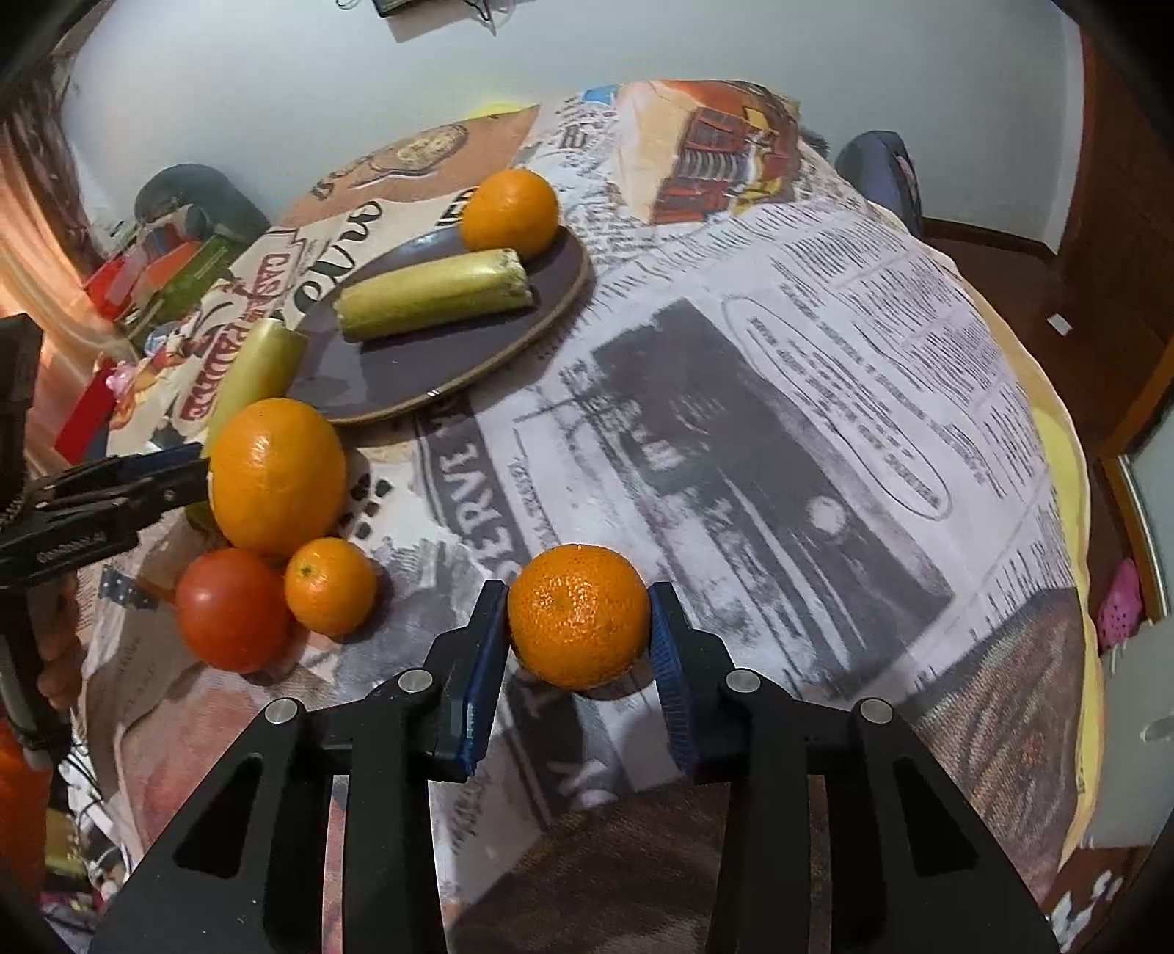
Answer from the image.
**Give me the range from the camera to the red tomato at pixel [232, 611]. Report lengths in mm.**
About 118 millimetres.

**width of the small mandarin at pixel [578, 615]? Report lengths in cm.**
3.4 centimetres or so.

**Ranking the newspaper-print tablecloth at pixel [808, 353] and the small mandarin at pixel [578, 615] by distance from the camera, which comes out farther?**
The newspaper-print tablecloth is deeper.

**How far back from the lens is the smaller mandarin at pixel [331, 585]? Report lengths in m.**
About 0.129 metres.

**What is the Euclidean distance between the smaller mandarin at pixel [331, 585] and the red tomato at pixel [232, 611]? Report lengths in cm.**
About 4.1 centimetres.

